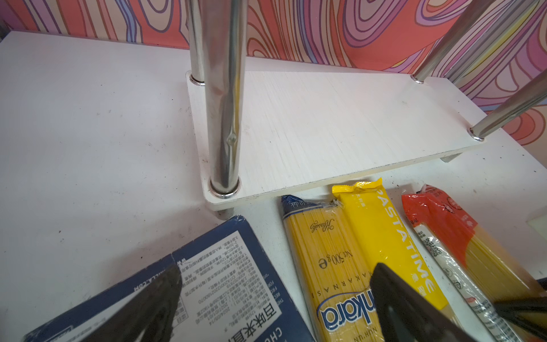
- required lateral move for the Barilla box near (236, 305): Left
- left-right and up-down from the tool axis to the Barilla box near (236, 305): Left: 2.7 cm, then down: 5.3 cm
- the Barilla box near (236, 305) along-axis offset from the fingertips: 1.6 cm
